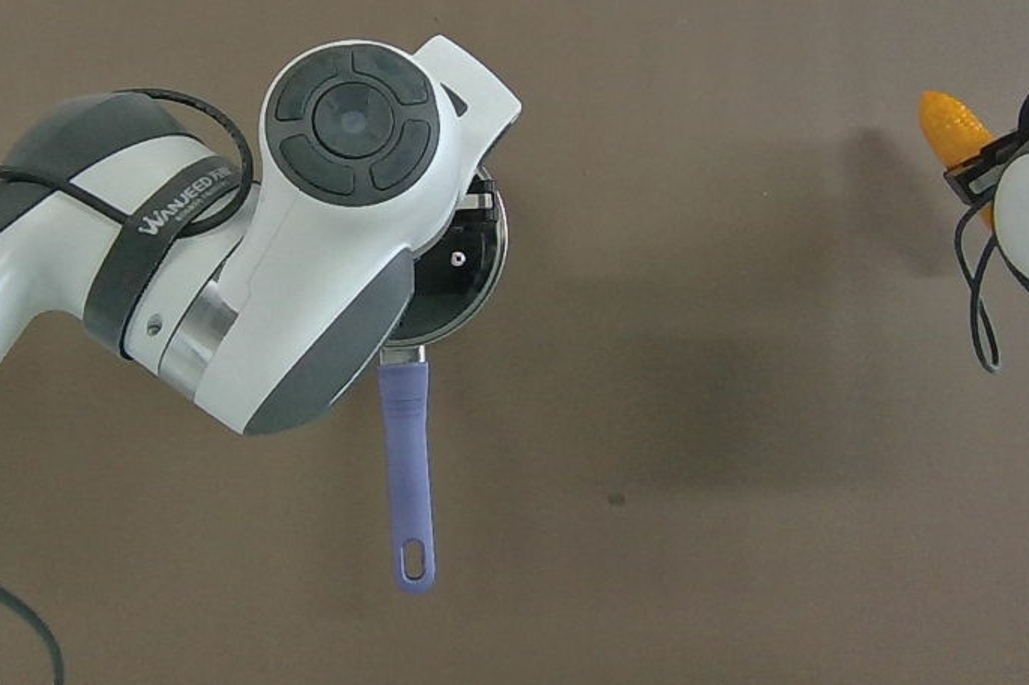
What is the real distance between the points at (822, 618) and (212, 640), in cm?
49.7
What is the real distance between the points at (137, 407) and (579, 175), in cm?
42.1
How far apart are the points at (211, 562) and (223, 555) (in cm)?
1.1
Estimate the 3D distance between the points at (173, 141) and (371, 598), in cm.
52.0
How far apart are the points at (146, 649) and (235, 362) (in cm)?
52.3
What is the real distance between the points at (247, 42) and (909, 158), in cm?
58.2
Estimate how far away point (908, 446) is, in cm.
85.7
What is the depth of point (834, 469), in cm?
85.5
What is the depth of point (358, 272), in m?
0.420
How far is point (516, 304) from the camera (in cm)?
87.0
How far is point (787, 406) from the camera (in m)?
0.860
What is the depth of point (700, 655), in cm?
83.2
